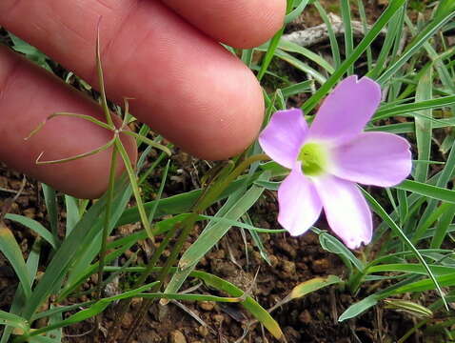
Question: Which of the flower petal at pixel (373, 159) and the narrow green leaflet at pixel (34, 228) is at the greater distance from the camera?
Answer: My answer is the narrow green leaflet.

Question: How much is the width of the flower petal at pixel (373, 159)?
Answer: Approximately 0.009 meters.

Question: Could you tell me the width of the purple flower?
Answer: Maybe 0.029 meters.

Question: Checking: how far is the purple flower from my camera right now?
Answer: The purple flower sits about 0.173 meters away.

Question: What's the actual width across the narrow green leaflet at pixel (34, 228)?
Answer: My estimate is 0.002 meters.

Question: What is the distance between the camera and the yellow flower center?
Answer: The camera is 0.177 meters from the yellow flower center.

